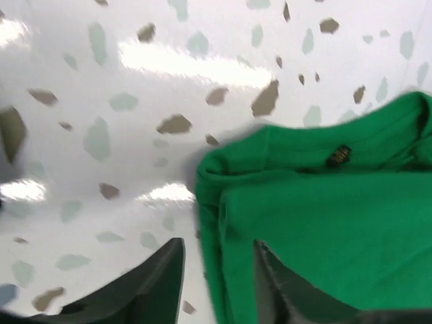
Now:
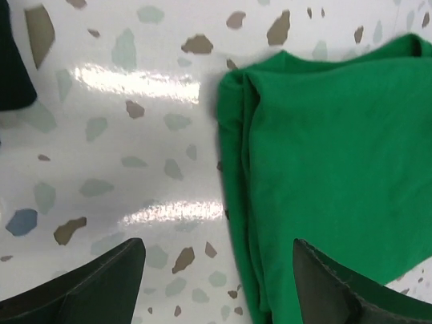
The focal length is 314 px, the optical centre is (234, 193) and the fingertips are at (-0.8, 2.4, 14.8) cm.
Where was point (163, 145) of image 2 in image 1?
[139, 220]
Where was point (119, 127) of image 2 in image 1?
[93, 207]
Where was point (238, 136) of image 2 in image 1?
[214, 218]
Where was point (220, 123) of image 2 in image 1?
[198, 200]
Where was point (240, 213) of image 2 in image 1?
[217, 279]
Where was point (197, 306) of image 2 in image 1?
out of view
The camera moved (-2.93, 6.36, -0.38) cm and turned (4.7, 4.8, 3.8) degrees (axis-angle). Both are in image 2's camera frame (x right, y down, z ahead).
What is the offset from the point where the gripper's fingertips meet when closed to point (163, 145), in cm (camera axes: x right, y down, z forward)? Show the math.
Same point in image 1: (139, 220)
Lens distortion: small
Corrected for the turn = (139, 220) rotated by (-4.7, -4.8, -3.8) degrees = (111, 255)
Parallax in y = 255 - 145 = 110 px
Pixels from centre = 255 - 193 = 62 px
Depth = (focal length * move down - pixels from centre * move ahead) / parallax = (314 * 6.36 - 62 * (-0.38)) / 110 = (1997.04 - (-23.56)) / 110 = 2020.6 / 110 = 18.4 cm
Right of the camera = (x - centre x) * depth / focal length = (163 - 234) * 18.4 / 314 = -4.2 cm
Down from the camera = (y - centre y) * depth / focal length = (145 - 193) * 18.4 / 314 = -2.8 cm
Offset = (right, down, depth) - fingertips = (-4.2, -2.8, 18.4) - (-0.8, 2.4, 14.8) = (-3.4, -5.2, 3.6) cm
Would the fingertips close on that exact spot? no
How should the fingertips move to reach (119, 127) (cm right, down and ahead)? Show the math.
Same point in image 1: (93, 207)
Lens distortion: small
Corrected for the turn = (93, 207) rotated by (-4.7, -4.8, -3.8) degrees = (61, 245)
Parallax in y = 245 - 127 = 118 px
Pixels from centre = 245 - 193 = 52 px
Depth = (focal length * move down - pixels from centre * move ahead) / parallax = (314 * 6.36 - 52 * (-0.38)) / 118 = (1997.04 - (-19.76)) / 118 = 2016.8 / 118 = 17.1 cm
Right of the camera = (x - centre x) * depth / focal length = (119 - 234) * 17.1 / 314 = -6.3 cm
Down from the camera = (y - centre y) * depth / focal length = (127 - 193) * 17.1 / 314 = -3.6 cm
Offset = (right, down, depth) - fingertips = (-6.3, -3.6, 17.1) - (-0.8, 2.4, 14.8) = (-5.5, -6.0, 2.3) cm
Would the fingertips close on that exact spot? no
